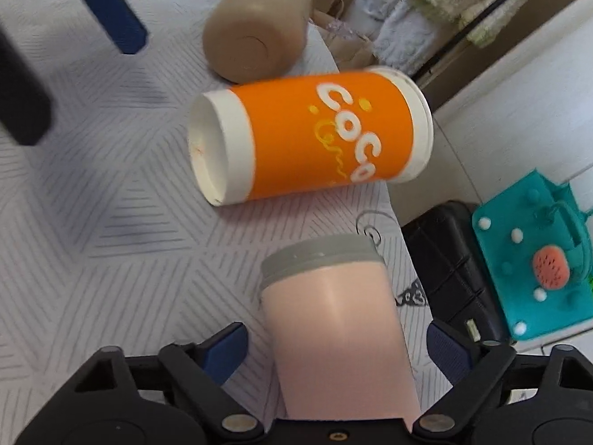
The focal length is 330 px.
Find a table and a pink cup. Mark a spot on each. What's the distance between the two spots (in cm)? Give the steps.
Table: at (87, 275), depth: about 12.2 cm
Pink cup: at (338, 325), depth: about 12.8 cm
Difference in the image plane: about 11.7 cm
Depth difference = 12.8 - 12.2 = 0.6 cm
Distance = sqrt(difference in the image plane^2 + depth difference^2) = sqrt(11.7^2 + 0.6^2) = 11.7 cm
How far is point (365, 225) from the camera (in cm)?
23.7
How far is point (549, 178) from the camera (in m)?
0.650
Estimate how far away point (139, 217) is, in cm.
14.8
